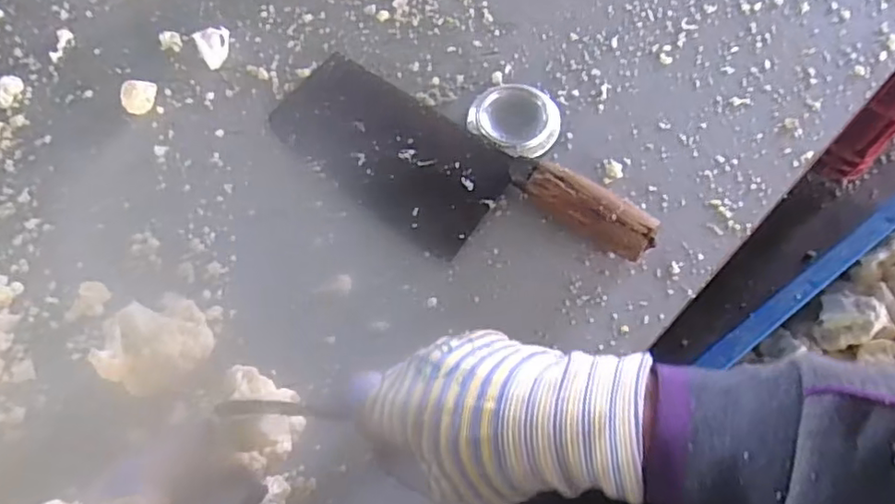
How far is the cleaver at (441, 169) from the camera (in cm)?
39.4
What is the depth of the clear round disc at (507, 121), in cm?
42.5
